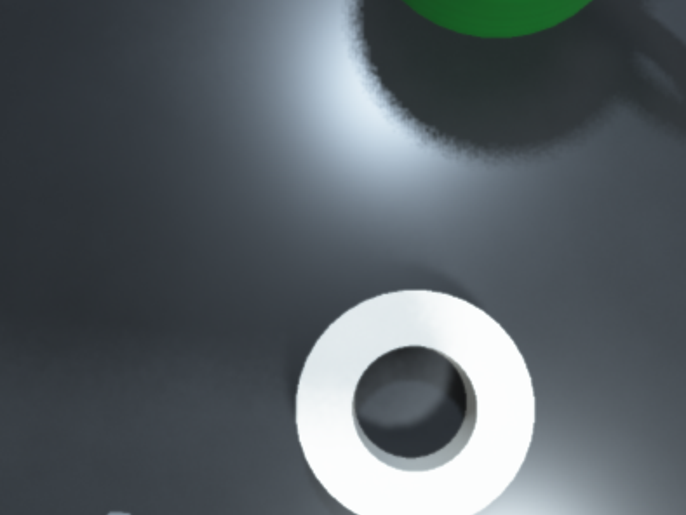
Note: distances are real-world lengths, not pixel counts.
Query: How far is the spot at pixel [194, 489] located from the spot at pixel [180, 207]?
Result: ~0.081 metres
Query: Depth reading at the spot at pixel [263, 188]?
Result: ~0.179 metres
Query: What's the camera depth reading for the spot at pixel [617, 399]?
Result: ~0.166 metres
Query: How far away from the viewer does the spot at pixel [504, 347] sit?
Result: ~0.151 metres
